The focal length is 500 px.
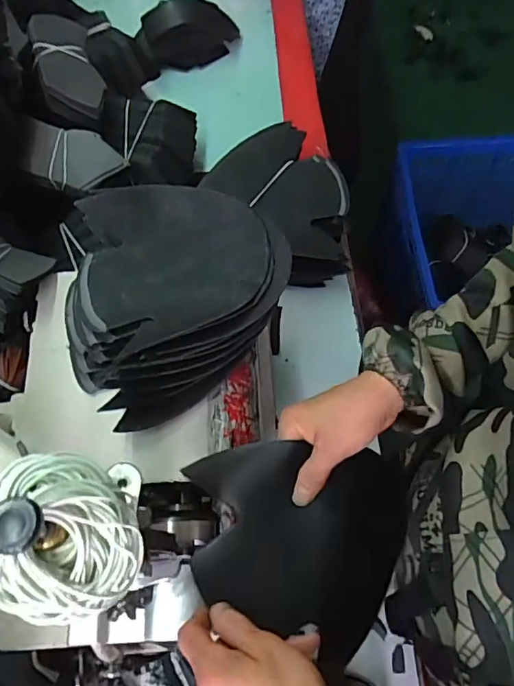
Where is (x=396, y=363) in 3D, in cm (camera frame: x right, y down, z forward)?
(10.6, 1.6, 38.4)

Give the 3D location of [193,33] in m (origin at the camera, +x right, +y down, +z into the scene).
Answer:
(-0.100, -0.489, 0.796)

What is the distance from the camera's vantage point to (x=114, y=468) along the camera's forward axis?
1.447ft

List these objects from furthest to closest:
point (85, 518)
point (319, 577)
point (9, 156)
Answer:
point (9, 156), point (319, 577), point (85, 518)

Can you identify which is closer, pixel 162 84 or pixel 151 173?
pixel 151 173

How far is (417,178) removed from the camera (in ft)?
4.181

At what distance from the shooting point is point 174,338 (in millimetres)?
410

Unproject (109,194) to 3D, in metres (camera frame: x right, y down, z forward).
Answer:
(-0.141, -0.142, 0.482)

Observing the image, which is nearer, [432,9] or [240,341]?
[240,341]

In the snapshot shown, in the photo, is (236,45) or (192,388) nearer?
(192,388)

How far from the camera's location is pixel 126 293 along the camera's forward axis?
46.5 centimetres

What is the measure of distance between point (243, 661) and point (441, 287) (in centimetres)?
132.5

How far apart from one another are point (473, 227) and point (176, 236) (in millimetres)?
1186

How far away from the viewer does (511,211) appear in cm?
141.8

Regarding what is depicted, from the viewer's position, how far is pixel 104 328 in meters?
0.439

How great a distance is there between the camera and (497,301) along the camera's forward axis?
38.4cm

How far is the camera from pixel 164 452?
0.446 metres

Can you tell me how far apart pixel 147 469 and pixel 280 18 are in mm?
877

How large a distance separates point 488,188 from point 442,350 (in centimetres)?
114.6

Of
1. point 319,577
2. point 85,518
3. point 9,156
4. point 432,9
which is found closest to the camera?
point 85,518

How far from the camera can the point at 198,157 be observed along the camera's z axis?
738 mm

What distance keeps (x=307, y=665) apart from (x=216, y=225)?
0.369 metres

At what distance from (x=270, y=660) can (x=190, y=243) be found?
0.348m
